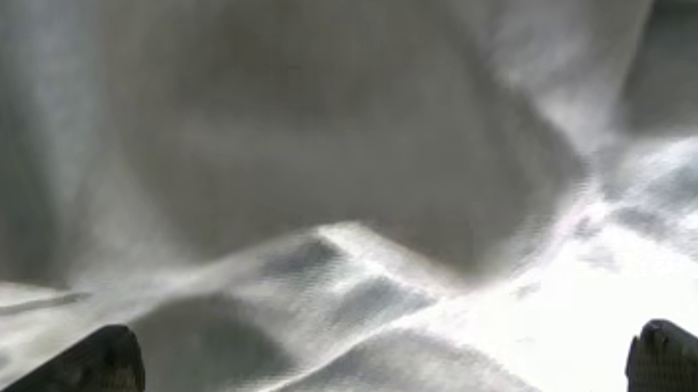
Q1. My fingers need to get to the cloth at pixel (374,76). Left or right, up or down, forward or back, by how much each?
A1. 0.1 centimeters left, 3.3 centimeters up and 2.8 centimeters forward in the hand's frame.

